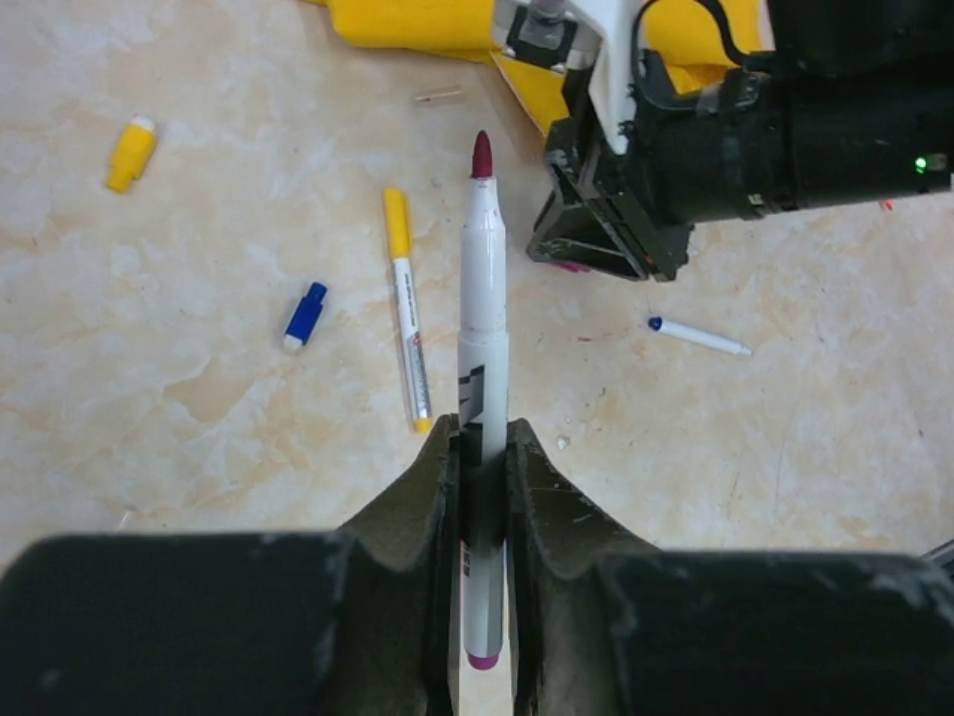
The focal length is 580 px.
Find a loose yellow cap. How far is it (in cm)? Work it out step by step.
Location: (131, 152)
Opposite edges: (113, 191), (150, 118)
Size in the image = sqrt((150 - 113)^2 + (191 - 118)^2) = 82 px
Real size ≈ 4.3 cm
Distance from the camera = focal length * real size / size in the image = 580 * 4.3 / 82 = 30.4 cm
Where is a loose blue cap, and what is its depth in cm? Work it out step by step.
Location: (304, 315)
Opposite edges: (290, 348), (322, 284)
Size in the image = sqrt((322 - 290)^2 + (348 - 284)^2) = 72 px
Real size ≈ 3.9 cm
Distance from the camera = focal length * real size / size in the image = 580 * 3.9 / 72 = 31.4 cm
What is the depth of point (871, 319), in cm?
46.0
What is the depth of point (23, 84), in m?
0.291
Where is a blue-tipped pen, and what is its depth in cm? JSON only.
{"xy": [701, 337], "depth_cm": 39.7}
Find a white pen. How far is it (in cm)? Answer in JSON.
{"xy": [482, 284], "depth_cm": 10.1}
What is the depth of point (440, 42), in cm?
34.6
